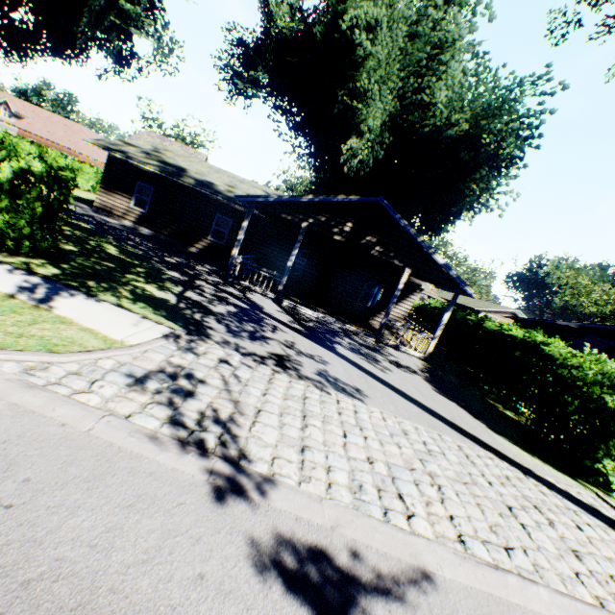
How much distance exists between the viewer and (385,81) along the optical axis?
18844 mm

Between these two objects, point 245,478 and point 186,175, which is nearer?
point 245,478

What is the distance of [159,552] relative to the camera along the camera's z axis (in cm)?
237

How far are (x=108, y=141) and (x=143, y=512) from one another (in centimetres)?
2190

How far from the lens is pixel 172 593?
2.16 metres

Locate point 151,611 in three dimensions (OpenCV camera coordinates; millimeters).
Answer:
(-1026, 1997, 2020)

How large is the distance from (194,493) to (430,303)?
36038 mm

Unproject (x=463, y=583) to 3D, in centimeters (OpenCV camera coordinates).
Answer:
(162, 287, 320)

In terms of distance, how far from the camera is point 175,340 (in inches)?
234

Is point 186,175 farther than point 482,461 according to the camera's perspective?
Yes

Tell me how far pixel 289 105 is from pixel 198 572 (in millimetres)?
31337

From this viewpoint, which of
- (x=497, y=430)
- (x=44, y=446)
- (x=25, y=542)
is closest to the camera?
(x=25, y=542)

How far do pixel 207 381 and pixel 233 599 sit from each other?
3.05 metres

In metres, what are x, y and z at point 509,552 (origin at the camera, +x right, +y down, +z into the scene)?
(2.58, 3.12, 3.92)

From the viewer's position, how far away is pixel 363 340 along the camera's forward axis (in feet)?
43.9

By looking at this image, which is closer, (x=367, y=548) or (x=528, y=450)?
(x=367, y=548)

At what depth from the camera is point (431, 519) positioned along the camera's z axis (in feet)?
12.9

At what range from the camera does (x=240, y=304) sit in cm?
1096

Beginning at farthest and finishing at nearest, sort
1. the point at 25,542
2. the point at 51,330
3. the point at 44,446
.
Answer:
the point at 51,330 > the point at 44,446 > the point at 25,542

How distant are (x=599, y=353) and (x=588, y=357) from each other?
14.0 meters

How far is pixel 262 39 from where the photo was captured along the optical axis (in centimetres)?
2388

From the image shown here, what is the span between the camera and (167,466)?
10.3ft

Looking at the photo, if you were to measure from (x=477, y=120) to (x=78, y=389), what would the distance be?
22019 mm
